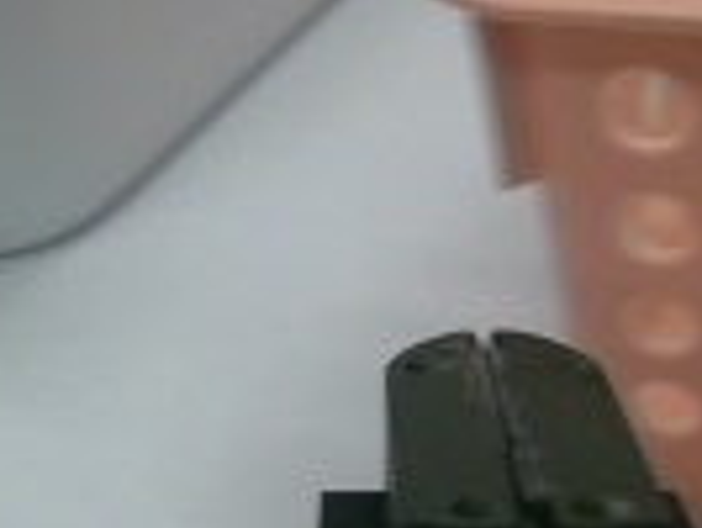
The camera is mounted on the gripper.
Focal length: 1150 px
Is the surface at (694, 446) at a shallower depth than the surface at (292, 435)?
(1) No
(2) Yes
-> 2
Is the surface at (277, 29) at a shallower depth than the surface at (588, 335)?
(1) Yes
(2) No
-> 2
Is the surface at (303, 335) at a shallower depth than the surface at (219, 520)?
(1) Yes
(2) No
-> 2
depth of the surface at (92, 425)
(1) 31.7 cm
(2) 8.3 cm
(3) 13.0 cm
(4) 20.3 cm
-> 4
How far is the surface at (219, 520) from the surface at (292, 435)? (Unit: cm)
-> 1.9 cm
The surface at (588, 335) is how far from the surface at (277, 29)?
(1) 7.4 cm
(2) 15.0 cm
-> 2
